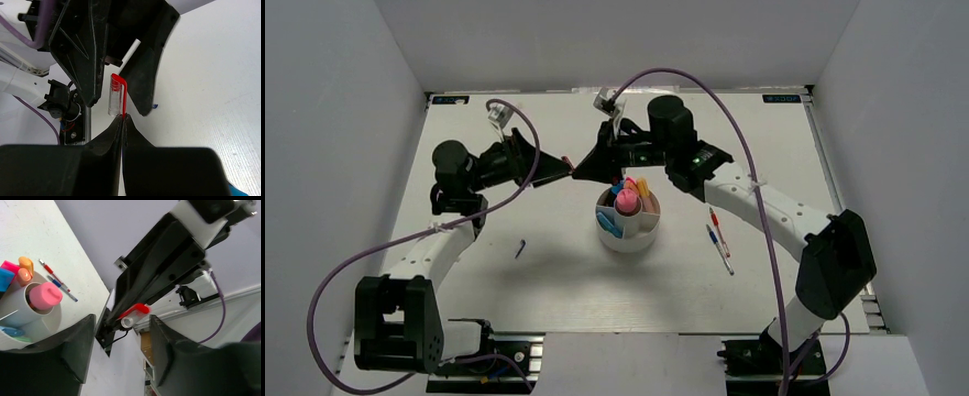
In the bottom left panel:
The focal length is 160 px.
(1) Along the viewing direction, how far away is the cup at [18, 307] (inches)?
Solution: The cup at [18, 307] sits 10.3 inches from the camera.
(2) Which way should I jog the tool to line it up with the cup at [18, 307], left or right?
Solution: The lateral correction needed for the cup at [18, 307] is to the left.
